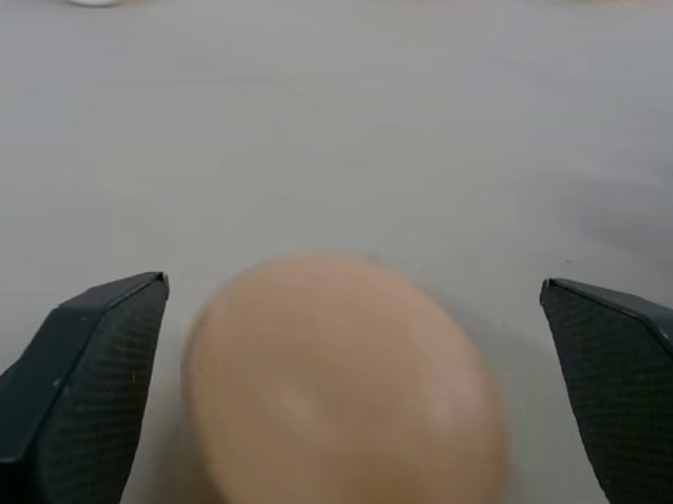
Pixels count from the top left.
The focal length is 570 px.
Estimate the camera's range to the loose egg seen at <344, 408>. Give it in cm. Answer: 7.9 centimetres.
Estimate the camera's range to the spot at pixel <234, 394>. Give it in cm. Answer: 8.1 centimetres.
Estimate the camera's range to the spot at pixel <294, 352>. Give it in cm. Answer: 8.4 centimetres.
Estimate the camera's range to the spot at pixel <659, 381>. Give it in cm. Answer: 7.0 centimetres.
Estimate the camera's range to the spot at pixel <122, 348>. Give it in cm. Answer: 7.6 centimetres.
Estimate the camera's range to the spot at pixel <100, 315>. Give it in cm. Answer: 7.2 centimetres.
